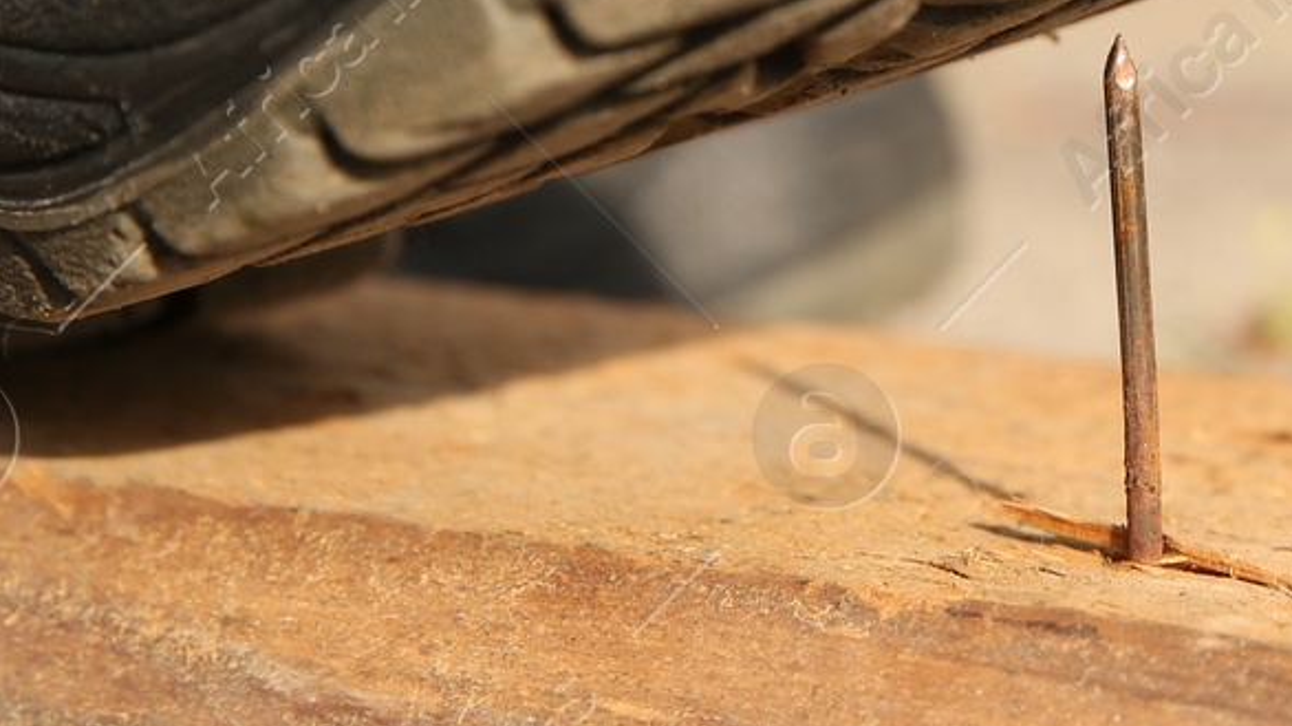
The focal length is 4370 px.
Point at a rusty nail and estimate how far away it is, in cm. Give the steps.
Pixel: (1136, 314)
Edges: (1118, 38), (1145, 561)
Size in pixels = sqrt((1145 - 1118)^2 + (561 - 38)^2) = 524 px
True size ≈ 5.3 cm
Depth = focal length * true size / size in pixels = 4370 * 5.3 / 524 = 44.2 cm
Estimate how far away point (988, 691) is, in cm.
42.3
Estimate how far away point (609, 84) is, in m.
0.400
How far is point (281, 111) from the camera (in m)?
0.409
